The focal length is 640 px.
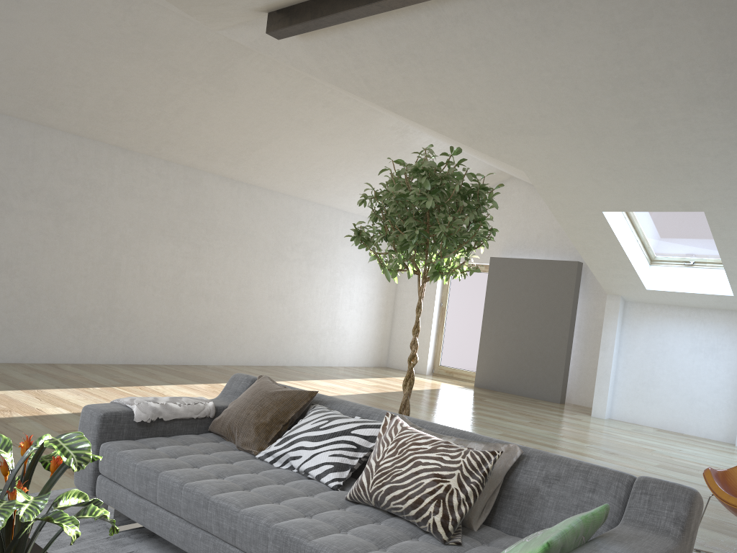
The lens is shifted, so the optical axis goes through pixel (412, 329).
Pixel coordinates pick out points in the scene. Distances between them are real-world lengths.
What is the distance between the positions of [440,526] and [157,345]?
7589 mm

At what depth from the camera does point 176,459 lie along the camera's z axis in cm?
273

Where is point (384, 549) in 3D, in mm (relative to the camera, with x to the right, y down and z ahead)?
(-90, 703, 2047)

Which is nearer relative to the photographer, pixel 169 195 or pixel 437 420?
pixel 437 420

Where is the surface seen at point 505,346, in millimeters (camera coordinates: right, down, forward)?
(1549, 286, 10650)

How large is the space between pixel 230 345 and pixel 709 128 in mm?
7130

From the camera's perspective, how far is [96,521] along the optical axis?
2982mm

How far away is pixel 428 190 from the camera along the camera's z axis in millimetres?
3083

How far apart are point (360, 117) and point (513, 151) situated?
8.94ft

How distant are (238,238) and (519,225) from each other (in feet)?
15.3

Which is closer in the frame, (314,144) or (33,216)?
(33,216)

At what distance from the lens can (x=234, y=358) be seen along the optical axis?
9813 millimetres

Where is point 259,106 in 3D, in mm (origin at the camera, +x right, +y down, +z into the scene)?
(-1861, -2702, 7757)

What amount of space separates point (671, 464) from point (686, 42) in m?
3.75

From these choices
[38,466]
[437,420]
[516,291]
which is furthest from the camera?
[516,291]

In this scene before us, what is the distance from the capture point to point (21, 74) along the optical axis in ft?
21.3

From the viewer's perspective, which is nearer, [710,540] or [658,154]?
[710,540]

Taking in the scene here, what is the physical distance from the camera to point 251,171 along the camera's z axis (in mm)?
9297

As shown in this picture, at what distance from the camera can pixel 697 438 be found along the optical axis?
26.4ft

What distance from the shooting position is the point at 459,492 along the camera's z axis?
2.19m

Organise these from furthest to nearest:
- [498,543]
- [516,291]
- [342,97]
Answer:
[516,291] > [342,97] > [498,543]

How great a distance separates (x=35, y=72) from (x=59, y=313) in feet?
9.07

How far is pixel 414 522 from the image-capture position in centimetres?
222
